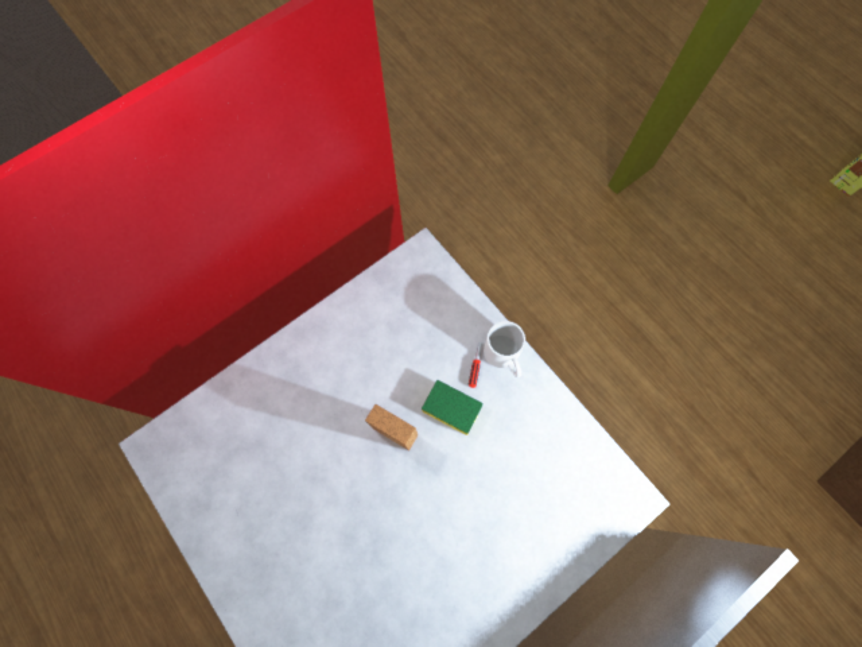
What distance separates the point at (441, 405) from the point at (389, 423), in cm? 15
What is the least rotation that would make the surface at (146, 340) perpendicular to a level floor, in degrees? 0
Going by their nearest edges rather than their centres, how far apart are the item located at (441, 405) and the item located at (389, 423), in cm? 5
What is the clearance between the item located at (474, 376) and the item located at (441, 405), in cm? 2
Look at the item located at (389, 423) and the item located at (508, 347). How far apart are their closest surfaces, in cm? 22
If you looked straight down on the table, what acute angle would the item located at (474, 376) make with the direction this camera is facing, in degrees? 14
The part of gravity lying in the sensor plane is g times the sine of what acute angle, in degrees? 18
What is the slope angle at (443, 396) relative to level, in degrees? 0
